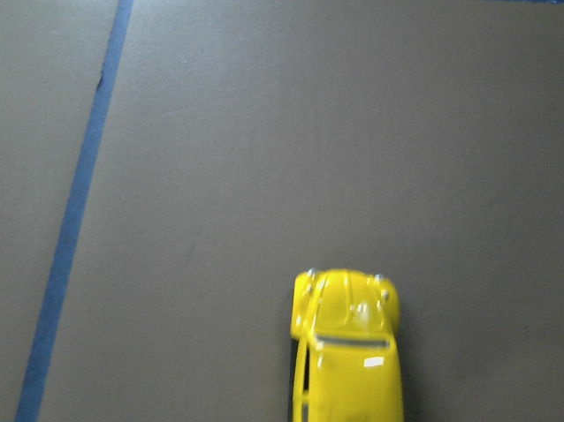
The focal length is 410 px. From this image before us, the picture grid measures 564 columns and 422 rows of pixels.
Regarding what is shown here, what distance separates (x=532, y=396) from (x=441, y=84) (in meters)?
0.189

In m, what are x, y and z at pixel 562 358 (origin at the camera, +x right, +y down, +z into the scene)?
(0.134, 0.071, 0.195)

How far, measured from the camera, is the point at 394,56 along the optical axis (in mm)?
281

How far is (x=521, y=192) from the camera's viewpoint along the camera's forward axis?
23.5 centimetres

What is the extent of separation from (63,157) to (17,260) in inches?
2.53

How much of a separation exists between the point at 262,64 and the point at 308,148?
73 millimetres

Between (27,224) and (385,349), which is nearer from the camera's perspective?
(385,349)

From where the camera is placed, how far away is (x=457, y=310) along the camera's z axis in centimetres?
20.5

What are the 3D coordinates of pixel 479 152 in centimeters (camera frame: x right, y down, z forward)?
(11.9, -3.5, 24.7)

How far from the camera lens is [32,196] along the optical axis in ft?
0.747

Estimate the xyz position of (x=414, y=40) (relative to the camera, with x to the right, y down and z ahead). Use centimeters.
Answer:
(9.3, -12.0, 28.9)

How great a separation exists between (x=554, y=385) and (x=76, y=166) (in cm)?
27.2

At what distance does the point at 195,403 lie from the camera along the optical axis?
0.184m

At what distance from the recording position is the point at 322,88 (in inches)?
10.52

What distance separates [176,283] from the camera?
208 millimetres

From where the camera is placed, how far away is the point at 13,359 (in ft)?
0.624

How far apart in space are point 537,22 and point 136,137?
29.4cm

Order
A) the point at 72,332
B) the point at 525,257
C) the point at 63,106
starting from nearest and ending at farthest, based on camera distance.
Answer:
the point at 72,332 → the point at 525,257 → the point at 63,106

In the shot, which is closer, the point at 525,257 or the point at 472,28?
the point at 525,257

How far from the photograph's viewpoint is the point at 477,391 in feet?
0.618

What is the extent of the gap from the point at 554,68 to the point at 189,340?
0.292 metres

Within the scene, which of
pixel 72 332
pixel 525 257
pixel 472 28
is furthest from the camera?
pixel 472 28
